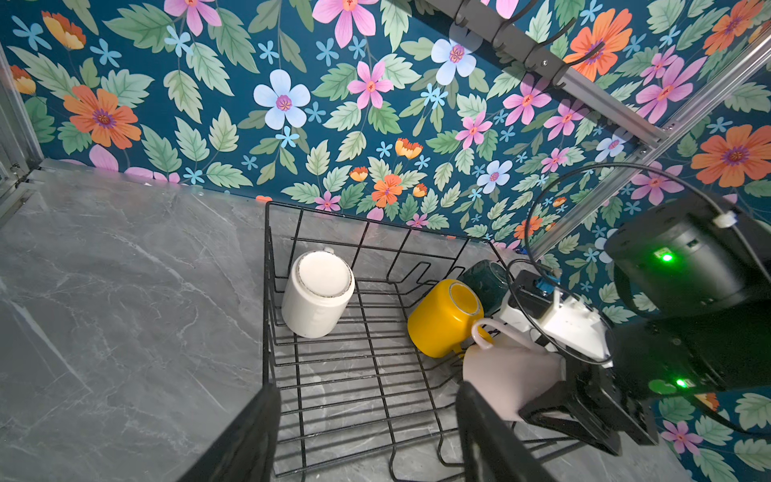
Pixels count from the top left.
- How far forward until the jaws are level with the black rack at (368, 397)? [centimeters] Answer in a sentence.
- For the fingertips to be even with the black rack, the arm must advance 17.4 cm.
- whats the distance gripper tips -> the white mug at (322, 282)
[centimeters] Answer in a sentence.
- The white mug at (322, 282) sits 24.8 cm from the gripper's fingertips.
- Where is the black rack left-right relative to the gripper fingers, and how far? [centimeters] Answer in a sentence.
- Compared with the fingertips, the black rack sits off to the side by 0.6 cm to the left.
